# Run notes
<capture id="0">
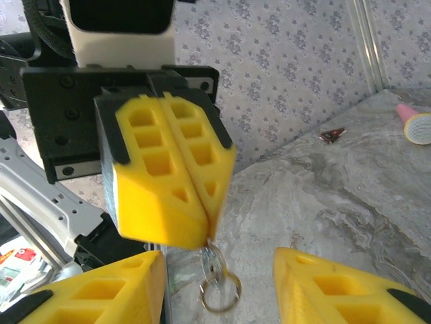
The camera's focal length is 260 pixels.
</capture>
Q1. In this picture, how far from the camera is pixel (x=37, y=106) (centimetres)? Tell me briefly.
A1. Somewhere near 10.0 cm.

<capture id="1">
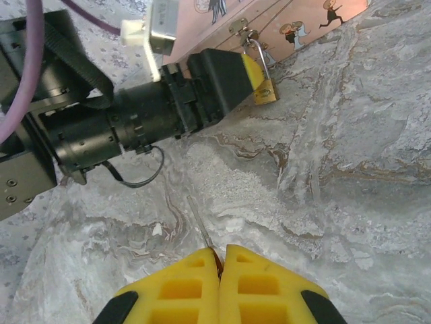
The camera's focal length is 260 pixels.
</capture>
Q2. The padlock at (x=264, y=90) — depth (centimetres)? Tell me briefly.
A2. 31.1 cm from the camera.

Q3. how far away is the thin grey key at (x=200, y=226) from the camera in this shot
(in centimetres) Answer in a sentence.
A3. I'd estimate 31.2 cm.

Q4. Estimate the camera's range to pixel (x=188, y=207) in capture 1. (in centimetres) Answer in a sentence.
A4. I'd estimate 34.0 cm.

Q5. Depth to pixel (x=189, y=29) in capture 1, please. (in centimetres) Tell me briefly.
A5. Depth: 33.2 cm.

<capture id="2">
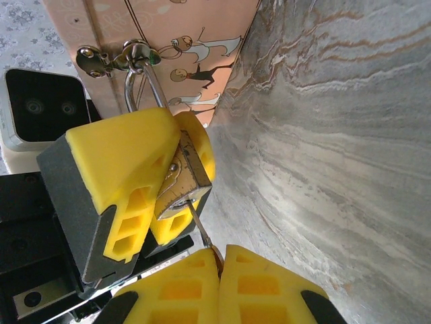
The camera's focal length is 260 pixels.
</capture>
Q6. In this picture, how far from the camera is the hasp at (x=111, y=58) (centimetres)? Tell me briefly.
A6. About 11.3 cm from the camera.

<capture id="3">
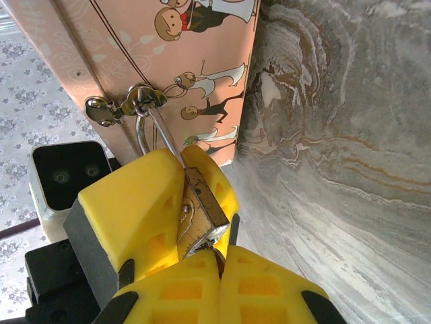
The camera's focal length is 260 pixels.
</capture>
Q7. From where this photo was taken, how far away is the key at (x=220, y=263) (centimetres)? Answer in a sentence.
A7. The depth is 7.9 cm.

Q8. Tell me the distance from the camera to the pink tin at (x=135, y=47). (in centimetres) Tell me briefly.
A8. About 10.2 cm from the camera.

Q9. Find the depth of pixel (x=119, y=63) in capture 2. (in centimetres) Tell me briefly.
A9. Maybe 11.5 cm.

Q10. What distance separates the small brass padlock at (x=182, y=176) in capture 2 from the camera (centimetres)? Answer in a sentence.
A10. I'd estimate 8.7 cm.

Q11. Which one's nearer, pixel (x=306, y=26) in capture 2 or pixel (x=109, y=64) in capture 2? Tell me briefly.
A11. Pixel (x=306, y=26) in capture 2, I think.

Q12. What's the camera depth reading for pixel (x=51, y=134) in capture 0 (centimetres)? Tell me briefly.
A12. 10.6 cm.

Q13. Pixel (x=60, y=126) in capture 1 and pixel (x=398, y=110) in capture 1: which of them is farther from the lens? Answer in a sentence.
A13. The more distant is pixel (x=398, y=110) in capture 1.

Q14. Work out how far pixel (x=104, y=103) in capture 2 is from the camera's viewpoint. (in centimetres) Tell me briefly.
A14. Roughly 14.2 cm from the viewpoint.

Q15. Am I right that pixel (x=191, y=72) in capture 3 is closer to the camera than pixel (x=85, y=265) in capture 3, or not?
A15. No

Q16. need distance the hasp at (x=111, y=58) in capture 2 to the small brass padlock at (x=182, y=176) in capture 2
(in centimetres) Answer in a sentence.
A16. It's about 6.6 cm.

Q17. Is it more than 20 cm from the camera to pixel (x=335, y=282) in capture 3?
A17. No

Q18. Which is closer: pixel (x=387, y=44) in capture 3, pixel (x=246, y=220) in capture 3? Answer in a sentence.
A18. Pixel (x=387, y=44) in capture 3 is nearer.

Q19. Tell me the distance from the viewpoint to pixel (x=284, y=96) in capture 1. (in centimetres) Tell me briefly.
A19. About 30.3 cm from the camera.

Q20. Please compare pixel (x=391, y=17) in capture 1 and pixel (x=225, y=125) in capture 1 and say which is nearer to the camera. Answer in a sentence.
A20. Pixel (x=391, y=17) in capture 1 is the nearer one.

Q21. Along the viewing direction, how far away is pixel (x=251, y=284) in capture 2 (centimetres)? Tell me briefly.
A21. Roughly 7.2 cm.

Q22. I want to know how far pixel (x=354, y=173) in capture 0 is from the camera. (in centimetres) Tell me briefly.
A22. Estimated at 46.4 cm.

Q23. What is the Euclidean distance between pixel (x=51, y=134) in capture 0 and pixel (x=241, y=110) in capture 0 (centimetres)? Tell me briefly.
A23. Estimated: 61.8 cm.

